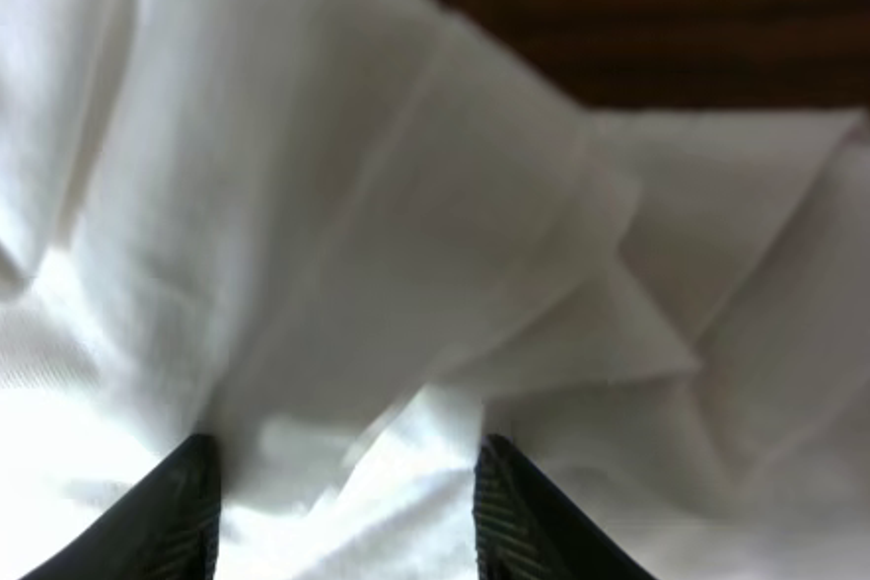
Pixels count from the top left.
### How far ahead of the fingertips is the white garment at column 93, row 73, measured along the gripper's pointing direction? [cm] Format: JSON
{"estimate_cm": 1.7}

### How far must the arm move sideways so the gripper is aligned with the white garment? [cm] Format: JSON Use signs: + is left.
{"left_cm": 3.5}

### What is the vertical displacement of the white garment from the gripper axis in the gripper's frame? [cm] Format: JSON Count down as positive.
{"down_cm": -5.7}

